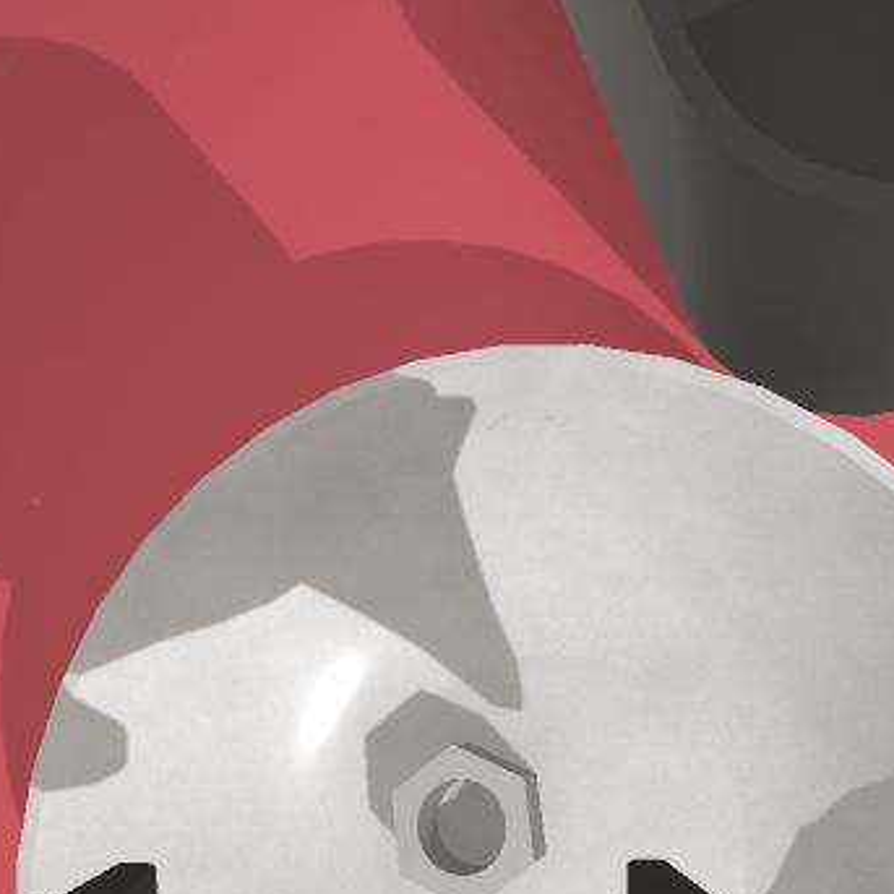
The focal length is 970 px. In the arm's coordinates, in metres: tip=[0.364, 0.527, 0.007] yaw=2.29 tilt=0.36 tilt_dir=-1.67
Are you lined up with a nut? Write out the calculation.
Nut: at (426, 837)
Where the gripper would land: (467, 847)
Offset right in the image ≈ -0.006 m
Offset up in the image ≈ 0.002 m
Image right, in the arm's axes = (cos(yaw), sin(yaw)) = (cos(2.29), sin(2.29)) = (-0.659, 0.752)
Image up, in the arm's axes = (-sin(yaw), cos(yaw)) = (-0.752, -0.659)
Move = offset right × image right + offset up × image up = -0.006 × (-0.659, 0.752) + 0.002 × (-0.752, -0.659) = (0.002, -0.006) m
Target = tip + move = (0.364, 0.527) + (0.002, -0.006) = (0.366, 0.521) m
Length of the move = √(0.002² + (-0.006)²) = 0.006 m
Lined up (within 0.02 m)? 0.006 < 0.02, so yes
